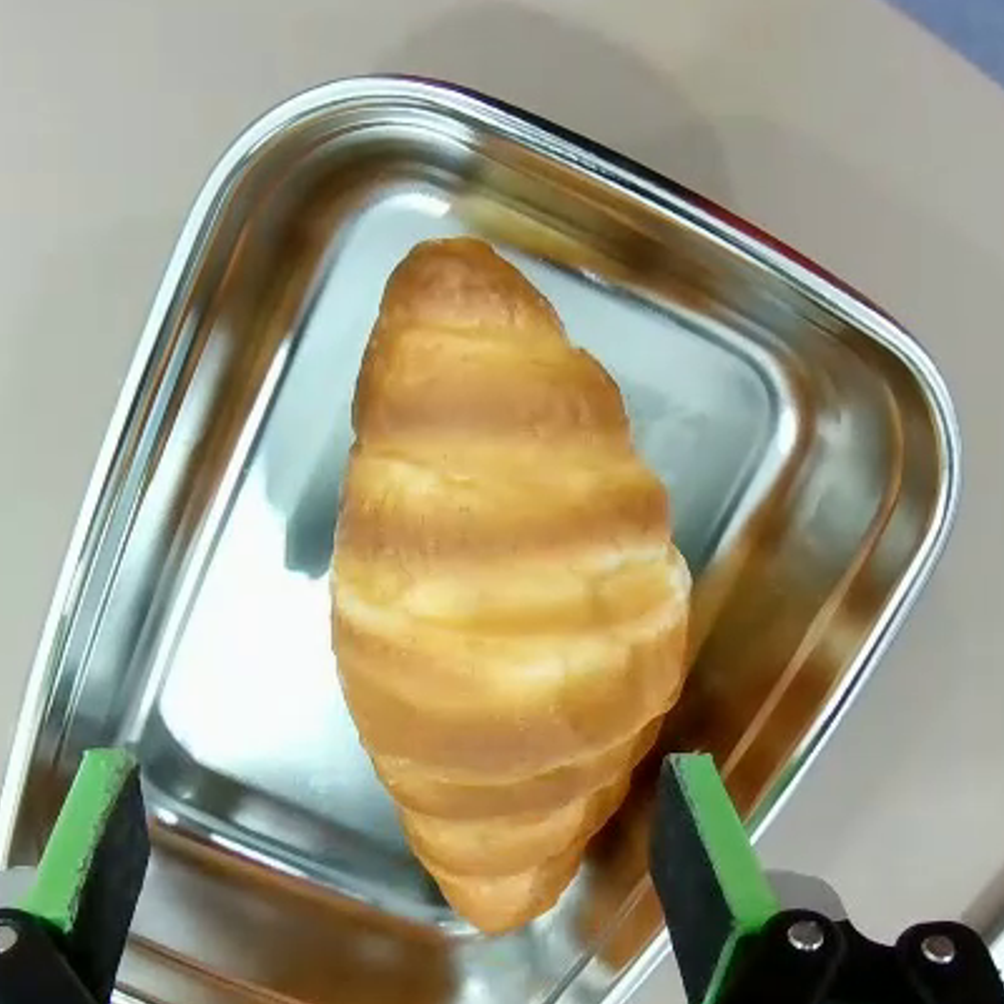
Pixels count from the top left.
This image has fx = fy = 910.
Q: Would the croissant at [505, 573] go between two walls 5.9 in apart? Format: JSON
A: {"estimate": true}
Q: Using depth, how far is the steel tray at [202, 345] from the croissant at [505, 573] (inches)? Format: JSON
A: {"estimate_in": 2.4}
